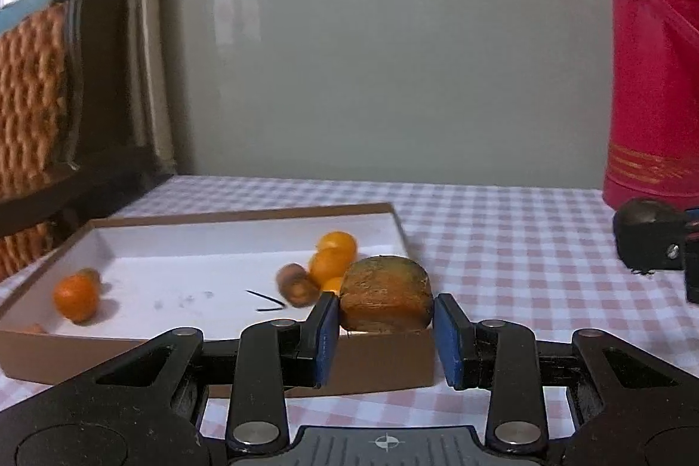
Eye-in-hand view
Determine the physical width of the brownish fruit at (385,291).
~3.0 cm
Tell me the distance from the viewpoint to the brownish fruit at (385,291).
~14.1 cm
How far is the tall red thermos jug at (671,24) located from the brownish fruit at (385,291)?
~42.3 cm
